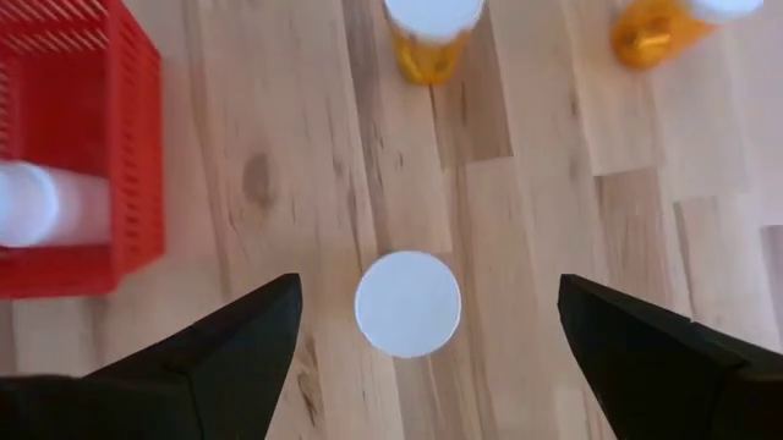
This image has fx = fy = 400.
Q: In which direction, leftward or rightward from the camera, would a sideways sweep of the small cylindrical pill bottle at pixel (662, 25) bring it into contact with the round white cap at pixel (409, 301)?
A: leftward
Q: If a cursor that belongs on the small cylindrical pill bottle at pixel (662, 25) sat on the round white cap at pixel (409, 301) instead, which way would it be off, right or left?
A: left
